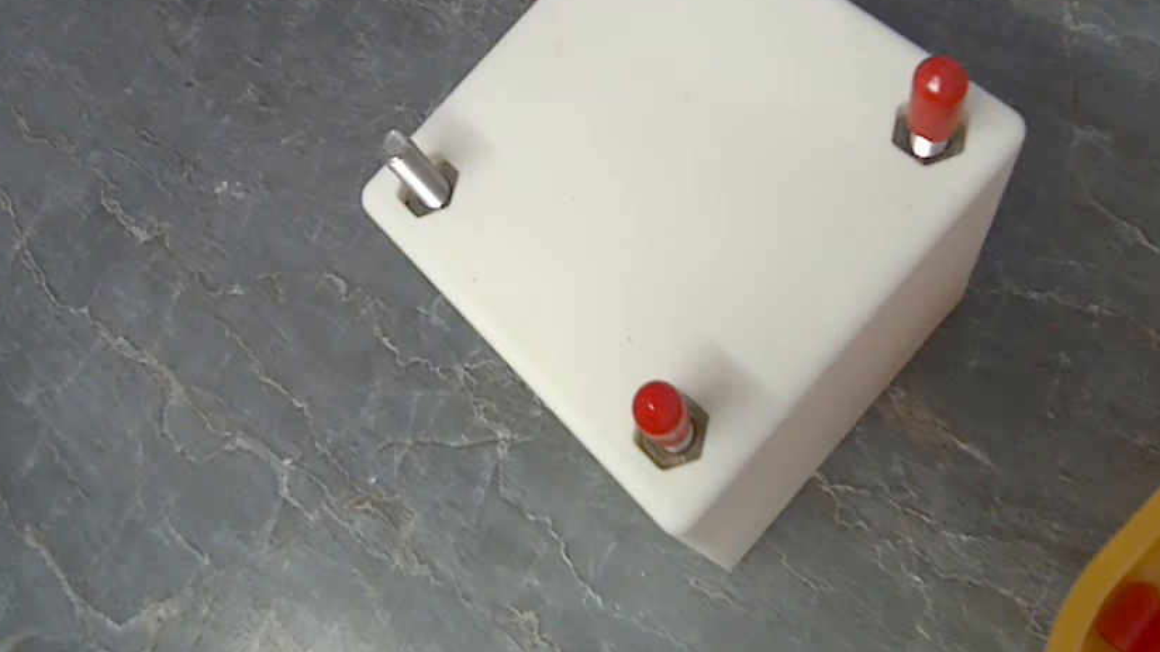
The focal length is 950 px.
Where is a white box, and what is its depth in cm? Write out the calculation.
Position in the image: (696, 227)
Edge pixels: (535, 392), (862, 12)
Size in pixels = √((862 − 535)² + (392 − 12)²) = 501 px
Real size ≈ 10.6 cm
Distance from the camera = focal length × real size ÷ size in pixels = 950 × 10.6 ÷ 501 = 20.1 cm
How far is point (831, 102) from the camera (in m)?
0.206
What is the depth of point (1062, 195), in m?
0.294
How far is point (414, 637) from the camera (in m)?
0.301
